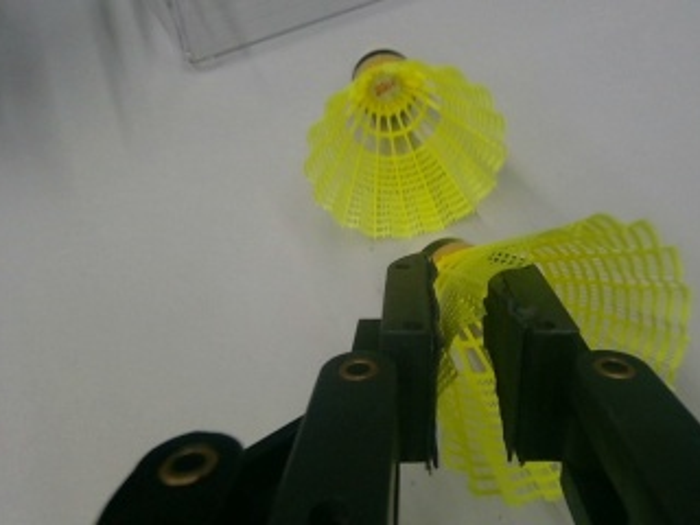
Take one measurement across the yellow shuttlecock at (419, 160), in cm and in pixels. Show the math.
Actual size ≈ 6.2 cm
Endpoints: (329, 100), (478, 200)
Size in pixels = √((478 − 329)² + (200 − 100)²) = 179 px
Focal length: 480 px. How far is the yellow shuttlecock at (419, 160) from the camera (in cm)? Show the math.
Distance = focal length × actual size / size in pixels = 480 × 6.2 / 179 = 16.6 cm
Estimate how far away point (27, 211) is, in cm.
19.8
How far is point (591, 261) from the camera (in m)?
0.153
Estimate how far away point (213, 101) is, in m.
0.219
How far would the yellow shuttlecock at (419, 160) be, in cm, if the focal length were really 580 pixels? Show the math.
Distance = focal length × actual size / size in pixels = 580 × 6.2 / 179 = 20.1 cm
